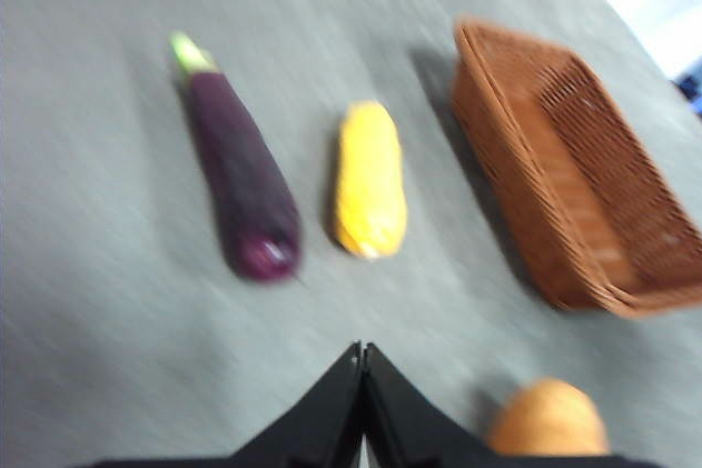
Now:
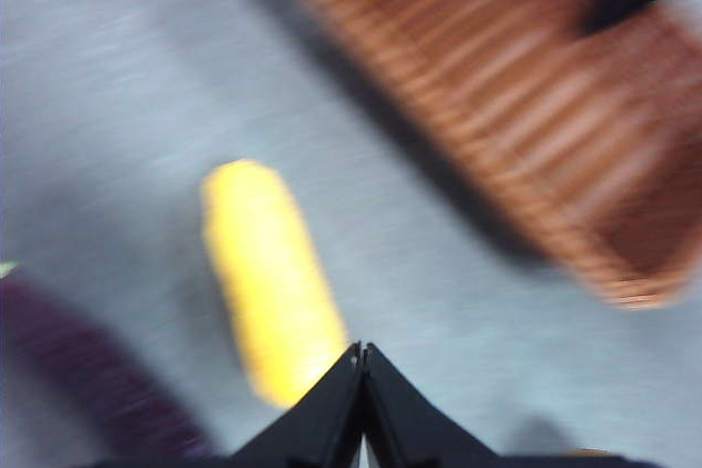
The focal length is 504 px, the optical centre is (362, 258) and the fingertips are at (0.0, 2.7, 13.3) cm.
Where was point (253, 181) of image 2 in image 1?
[378, 116]
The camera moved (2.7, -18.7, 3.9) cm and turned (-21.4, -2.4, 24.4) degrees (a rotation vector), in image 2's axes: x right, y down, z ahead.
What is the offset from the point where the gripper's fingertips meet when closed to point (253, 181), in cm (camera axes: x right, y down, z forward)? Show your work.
In image 1: (378, 116)
Lens distortion: small
With the camera's turn undone = (378, 116) rotated by (21.4, 2.4, -24.4) degrees = (286, -114)
Parallax in y = -114 − 181 = -295 px
Pixels from centre = -114 − 258 = -372 px
Depth = (focal length × move down − pixels from centre × move ahead) ÷ parallax = (504 × (-18.7) − (-372) × 3.9) ÷ (-295) = (-9424.8 − (-1450.8)) ÷ (-295) = -7974 ÷ (-295) = 27.0 cm
Right of the camera = (x − centre x) × depth ÷ focal length = (253 − 362) × 27.0 ÷ 504 = -5.8 cm
Down from the camera = (y − centre y) × depth ÷ focal length = (181 − 258) × 27.0 ÷ 504 = -4.1 cm
Offset = (right, down, depth) − fingertips = (-5.8, -4.1, 27.0) − (0.0, 2.7, 13.3) = (-5.8, -6.8, 13.7) cm
Would closing now pinch that exact spot? no
